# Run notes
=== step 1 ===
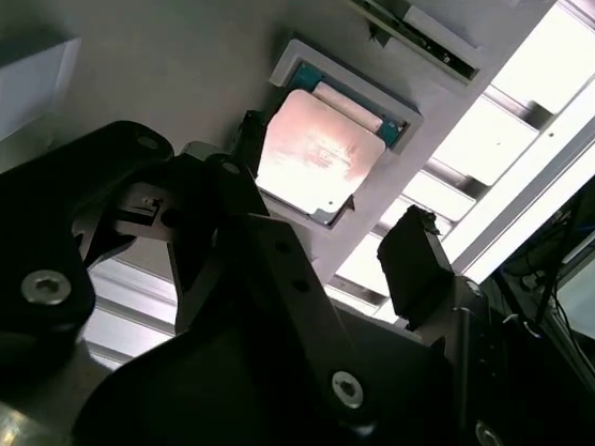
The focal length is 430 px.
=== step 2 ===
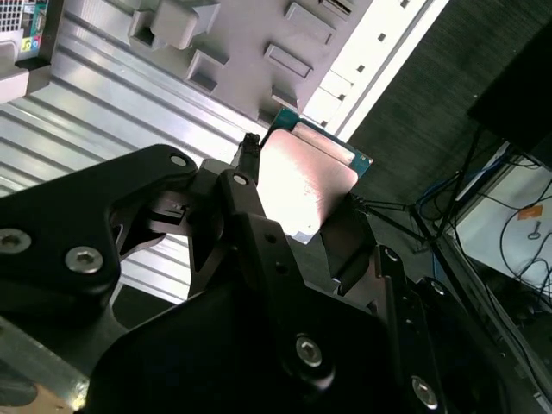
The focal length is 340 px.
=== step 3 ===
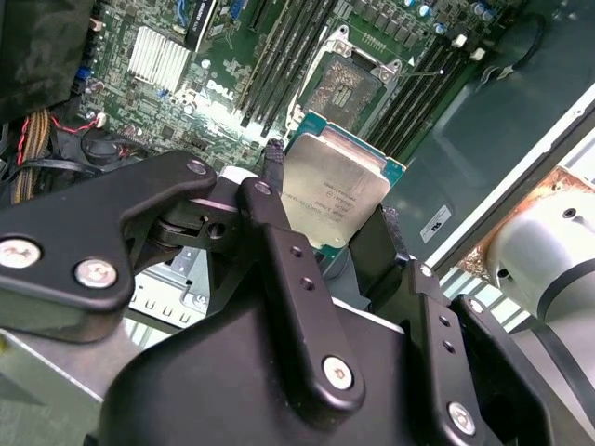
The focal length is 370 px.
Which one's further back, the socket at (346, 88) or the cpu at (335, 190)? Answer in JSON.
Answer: {"value": "socket"}
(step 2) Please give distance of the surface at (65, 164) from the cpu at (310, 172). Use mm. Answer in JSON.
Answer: {"value_mm": 465}
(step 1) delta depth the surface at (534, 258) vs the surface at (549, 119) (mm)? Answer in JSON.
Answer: {"value_mm": 1032}
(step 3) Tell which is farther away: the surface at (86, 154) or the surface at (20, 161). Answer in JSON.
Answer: {"value": "surface at (86, 154)"}
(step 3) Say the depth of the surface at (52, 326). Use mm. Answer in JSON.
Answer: {"value_mm": 57}
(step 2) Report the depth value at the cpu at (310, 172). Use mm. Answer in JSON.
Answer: {"value_mm": 142}
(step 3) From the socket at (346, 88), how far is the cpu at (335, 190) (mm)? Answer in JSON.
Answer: {"value_mm": 218}
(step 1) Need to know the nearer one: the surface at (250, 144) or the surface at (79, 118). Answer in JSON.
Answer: {"value": "surface at (250, 144)"}
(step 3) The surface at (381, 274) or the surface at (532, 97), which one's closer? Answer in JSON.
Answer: {"value": "surface at (381, 274)"}
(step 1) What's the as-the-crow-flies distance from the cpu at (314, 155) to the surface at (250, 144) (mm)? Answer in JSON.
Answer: {"value_mm": 36}
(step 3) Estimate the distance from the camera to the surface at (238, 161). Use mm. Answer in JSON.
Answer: {"value_mm": 379}
